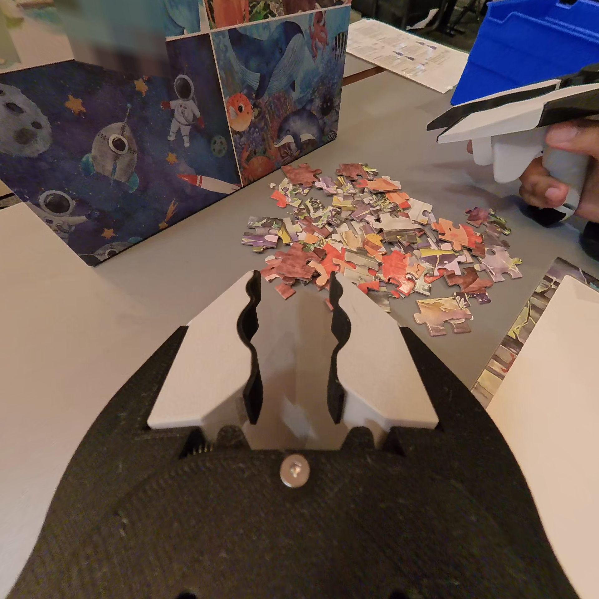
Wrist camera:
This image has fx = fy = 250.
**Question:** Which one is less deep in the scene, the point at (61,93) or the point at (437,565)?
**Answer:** The closer one is the point at (437,565).

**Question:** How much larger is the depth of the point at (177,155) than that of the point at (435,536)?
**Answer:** 15.3 cm.

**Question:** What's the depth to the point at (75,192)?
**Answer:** The camera is 16.2 cm from the point at (75,192).

